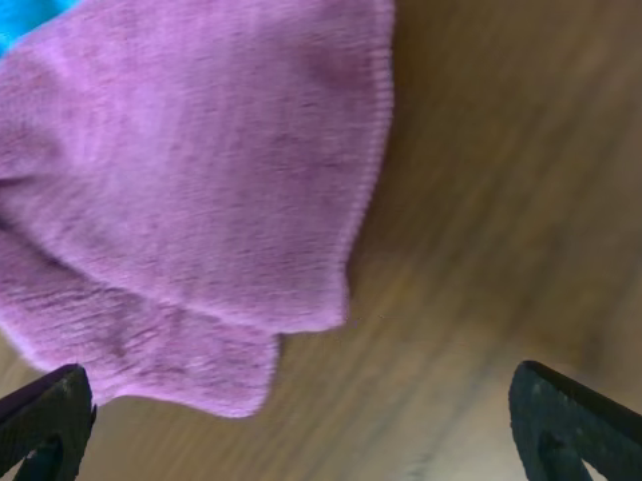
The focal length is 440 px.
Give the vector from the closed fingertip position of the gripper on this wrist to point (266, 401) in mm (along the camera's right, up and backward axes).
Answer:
(-14, -25, -65)

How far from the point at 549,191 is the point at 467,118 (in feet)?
0.101

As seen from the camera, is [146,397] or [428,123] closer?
[428,123]

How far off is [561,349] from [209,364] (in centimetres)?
11.5

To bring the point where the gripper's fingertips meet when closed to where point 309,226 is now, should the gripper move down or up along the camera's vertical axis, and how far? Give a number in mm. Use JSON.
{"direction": "up", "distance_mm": 39}

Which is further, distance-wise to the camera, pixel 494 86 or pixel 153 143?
pixel 153 143

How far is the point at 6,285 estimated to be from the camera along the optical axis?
0.478ft

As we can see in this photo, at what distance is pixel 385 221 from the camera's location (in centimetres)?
14.1

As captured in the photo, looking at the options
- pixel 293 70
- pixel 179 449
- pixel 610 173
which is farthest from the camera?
pixel 179 449

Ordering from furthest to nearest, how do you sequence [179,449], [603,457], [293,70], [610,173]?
[179,449], [293,70], [610,173], [603,457]

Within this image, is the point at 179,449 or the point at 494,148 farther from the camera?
the point at 179,449

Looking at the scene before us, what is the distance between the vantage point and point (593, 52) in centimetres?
11.7

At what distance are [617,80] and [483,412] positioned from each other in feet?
0.315

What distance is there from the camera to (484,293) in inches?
5.04

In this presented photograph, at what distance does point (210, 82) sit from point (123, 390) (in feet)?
0.404

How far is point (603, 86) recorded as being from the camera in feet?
0.380

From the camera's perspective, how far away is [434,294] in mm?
134

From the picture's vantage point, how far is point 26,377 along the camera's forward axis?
0.751ft

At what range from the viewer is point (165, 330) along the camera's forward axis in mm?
164

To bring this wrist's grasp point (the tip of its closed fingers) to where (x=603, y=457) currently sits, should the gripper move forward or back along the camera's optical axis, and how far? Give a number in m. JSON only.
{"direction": "back", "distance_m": 0.024}

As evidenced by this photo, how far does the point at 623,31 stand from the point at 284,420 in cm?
15.5

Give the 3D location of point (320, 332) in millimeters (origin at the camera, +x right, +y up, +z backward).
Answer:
(0, -32, -151)

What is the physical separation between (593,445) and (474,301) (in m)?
0.059

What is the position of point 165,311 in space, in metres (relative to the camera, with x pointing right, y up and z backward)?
(-0.059, -0.027, -0.162)

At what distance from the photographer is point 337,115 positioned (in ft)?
0.441

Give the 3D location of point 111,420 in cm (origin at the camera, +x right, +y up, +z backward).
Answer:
(-9.9, -8.5, -19.8)

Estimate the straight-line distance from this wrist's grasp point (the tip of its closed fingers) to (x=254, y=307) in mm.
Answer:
48
